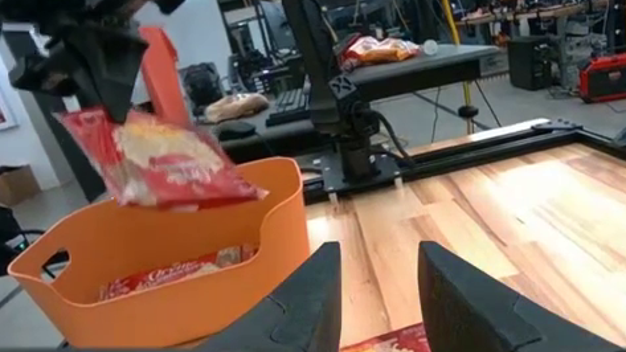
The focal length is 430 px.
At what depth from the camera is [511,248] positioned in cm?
43.9

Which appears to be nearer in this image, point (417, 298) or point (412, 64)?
point (417, 298)

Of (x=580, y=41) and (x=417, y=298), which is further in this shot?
(x=580, y=41)

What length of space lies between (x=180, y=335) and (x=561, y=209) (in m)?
0.443

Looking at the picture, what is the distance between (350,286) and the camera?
44.8 centimetres

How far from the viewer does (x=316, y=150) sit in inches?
36.42

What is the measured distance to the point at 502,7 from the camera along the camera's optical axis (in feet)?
13.659

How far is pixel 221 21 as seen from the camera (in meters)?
4.493

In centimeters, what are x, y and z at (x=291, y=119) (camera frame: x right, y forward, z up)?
(-4.6, 98.7, 12.8)

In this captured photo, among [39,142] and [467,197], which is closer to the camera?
[467,197]

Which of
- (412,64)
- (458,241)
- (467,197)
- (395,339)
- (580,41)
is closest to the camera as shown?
(395,339)

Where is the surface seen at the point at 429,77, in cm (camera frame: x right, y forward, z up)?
(27.0, 96.9, 22.7)

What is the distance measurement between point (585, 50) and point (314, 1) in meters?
4.240

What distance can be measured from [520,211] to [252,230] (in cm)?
33.7

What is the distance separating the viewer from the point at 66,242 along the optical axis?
1.609 ft

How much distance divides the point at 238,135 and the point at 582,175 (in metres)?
0.674

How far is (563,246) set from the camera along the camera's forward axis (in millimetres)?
416

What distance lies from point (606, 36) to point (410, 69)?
11.874 ft

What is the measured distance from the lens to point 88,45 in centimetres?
37.4

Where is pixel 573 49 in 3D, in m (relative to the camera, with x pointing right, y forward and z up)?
(2.545, 3.976, 1.233)

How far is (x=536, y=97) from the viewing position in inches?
156.96

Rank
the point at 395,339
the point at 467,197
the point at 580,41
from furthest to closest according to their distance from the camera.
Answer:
the point at 580,41
the point at 467,197
the point at 395,339

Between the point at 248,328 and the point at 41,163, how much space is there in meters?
4.586
